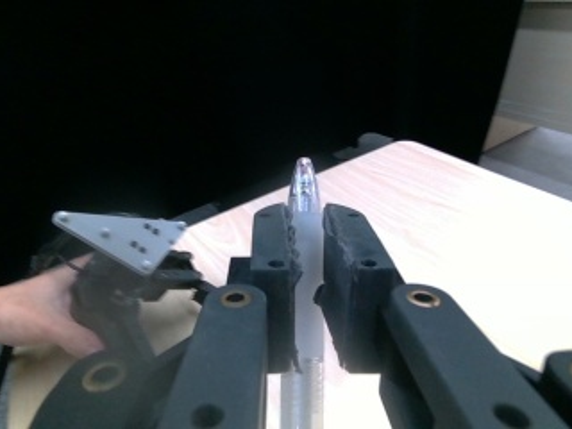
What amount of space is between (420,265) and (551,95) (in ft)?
4.833

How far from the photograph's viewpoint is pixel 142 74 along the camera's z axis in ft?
2.440

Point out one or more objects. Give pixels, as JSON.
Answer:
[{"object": "clear pen", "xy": [304, 192]}]

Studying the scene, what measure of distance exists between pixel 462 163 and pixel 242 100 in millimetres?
507

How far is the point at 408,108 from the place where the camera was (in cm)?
114.4

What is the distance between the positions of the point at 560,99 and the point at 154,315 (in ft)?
5.474

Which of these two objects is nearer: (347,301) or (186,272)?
(347,301)

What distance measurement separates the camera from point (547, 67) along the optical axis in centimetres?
146.0

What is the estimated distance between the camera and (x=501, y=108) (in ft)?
5.476

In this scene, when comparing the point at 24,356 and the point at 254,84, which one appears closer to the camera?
the point at 24,356

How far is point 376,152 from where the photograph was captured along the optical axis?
628 mm

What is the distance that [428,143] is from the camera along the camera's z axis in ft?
4.089

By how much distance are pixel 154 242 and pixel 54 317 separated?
10.0 centimetres

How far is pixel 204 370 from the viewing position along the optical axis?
0.176ft

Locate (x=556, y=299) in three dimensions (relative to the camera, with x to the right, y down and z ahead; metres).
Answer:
(0.236, 0.074, 0.346)

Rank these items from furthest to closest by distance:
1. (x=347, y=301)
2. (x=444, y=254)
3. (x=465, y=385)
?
1. (x=444, y=254)
2. (x=347, y=301)
3. (x=465, y=385)

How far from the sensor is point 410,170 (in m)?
0.567

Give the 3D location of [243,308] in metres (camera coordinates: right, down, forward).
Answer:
(-0.008, 0.017, 0.069)
